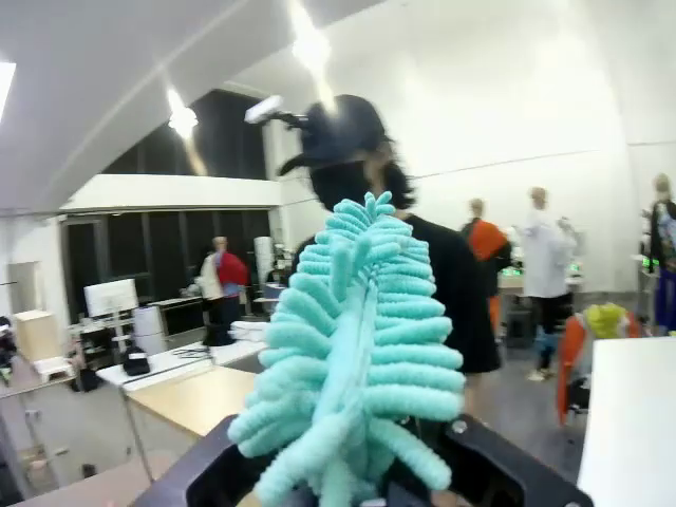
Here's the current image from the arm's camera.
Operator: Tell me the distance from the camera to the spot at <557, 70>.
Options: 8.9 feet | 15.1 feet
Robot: 15.1 feet
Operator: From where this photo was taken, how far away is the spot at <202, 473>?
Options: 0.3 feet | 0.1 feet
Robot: 0.3 feet
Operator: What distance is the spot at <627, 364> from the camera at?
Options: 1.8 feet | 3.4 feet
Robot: 3.4 feet
